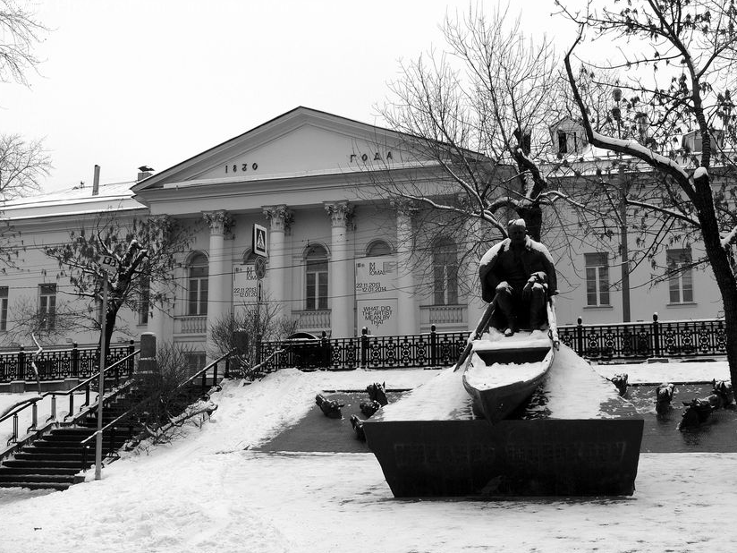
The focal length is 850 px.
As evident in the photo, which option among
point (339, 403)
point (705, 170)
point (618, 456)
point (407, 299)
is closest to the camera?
point (618, 456)

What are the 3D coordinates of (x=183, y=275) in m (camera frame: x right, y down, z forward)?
(-8.93, -0.06, 41.39)

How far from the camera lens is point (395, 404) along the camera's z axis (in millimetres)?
11114

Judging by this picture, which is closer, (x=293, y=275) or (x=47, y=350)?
(x=47, y=350)

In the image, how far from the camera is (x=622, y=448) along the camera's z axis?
32.1 ft

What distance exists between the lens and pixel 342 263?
3783cm

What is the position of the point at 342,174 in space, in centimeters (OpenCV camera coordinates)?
(-117, -449, 3784)

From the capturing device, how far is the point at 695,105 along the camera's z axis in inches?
485

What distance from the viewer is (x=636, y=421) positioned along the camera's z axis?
957cm

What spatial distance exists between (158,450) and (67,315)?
2130cm

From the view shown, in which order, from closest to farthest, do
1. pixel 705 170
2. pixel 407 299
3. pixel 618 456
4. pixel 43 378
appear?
pixel 618 456, pixel 705 170, pixel 43 378, pixel 407 299

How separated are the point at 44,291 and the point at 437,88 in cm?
2745

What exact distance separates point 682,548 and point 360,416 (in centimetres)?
1181

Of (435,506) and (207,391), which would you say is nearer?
(435,506)

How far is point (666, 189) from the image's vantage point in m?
12.7

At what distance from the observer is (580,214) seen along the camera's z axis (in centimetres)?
2272

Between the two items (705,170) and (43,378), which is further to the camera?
(43,378)

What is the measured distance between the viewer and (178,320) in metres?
40.6

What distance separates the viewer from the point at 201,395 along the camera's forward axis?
2162 centimetres

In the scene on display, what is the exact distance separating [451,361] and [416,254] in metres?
8.57

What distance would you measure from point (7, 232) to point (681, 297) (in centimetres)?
3240

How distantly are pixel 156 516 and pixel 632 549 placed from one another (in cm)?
503

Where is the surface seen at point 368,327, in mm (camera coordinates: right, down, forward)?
(19, 2173, 36731)
